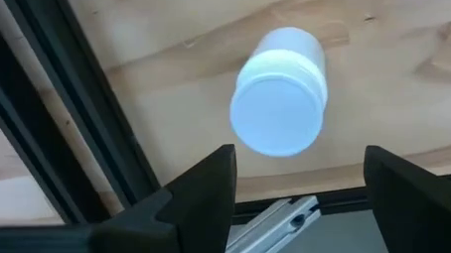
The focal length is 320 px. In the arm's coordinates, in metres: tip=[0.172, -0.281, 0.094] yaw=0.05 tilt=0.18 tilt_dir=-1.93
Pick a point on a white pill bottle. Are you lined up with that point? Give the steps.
White pill bottle: at (279, 99)
Spot straight below the gripper: (301, 139)
Error right in the image ≈ -0.008 m
Error up in the image ≈ 0.015 m
Image right, in the arm's axes = (cos(yaw), sin(yaw)) = (cos(0.05), sin(0.05)) = (0.999, 0.050)
Image up, in the arm's axes = (-sin(yaw), cos(yaw)) = (-0.050, 0.999)
Move = error right × image right + error up × image up = -0.008 × (0.999, 0.050) + 0.015 × (-0.050, 0.999) = (-0.009, 0.015) m
Goal = tip + move = (0.172, -0.281) + (-0.009, 0.015) = (0.163, -0.266) m
Length of the move = √((-0.009)² + 0.015²) = 0.017 m
Lined up (within 0.02 m)? 0.017 < 0.02, so yes
